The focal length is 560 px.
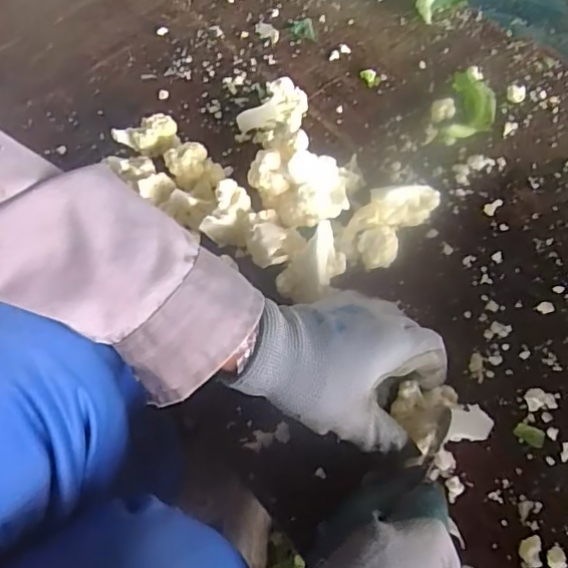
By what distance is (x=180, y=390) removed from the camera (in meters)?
0.316

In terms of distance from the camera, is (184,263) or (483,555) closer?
(184,263)

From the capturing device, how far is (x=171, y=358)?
0.307m

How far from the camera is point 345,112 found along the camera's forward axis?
1.773 ft

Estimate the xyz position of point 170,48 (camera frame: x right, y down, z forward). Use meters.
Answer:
(-0.120, -0.249, 0.592)

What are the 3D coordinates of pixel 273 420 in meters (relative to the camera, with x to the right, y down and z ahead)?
(-0.008, 0.098, 0.400)

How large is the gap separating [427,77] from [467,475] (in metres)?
0.379

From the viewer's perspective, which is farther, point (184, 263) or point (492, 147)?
point (492, 147)

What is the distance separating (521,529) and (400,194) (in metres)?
0.253

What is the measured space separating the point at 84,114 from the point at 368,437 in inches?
16.59

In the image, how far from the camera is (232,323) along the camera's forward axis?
30.7cm

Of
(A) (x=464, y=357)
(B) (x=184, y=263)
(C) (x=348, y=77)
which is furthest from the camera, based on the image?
(C) (x=348, y=77)

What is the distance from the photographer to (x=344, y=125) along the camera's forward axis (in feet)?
1.754

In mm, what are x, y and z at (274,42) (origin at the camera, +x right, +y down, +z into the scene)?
(-10, -253, 588)

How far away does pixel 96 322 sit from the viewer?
28.6cm

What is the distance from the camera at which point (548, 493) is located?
37.1 centimetres

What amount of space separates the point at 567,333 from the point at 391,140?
0.227 meters

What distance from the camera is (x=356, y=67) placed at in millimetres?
564

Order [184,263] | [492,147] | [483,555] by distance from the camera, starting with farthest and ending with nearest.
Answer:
[492,147]
[483,555]
[184,263]

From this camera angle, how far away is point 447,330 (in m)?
0.427

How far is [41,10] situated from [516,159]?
529mm

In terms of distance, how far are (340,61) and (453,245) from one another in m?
0.237

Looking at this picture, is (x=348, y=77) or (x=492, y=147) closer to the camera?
(x=492, y=147)
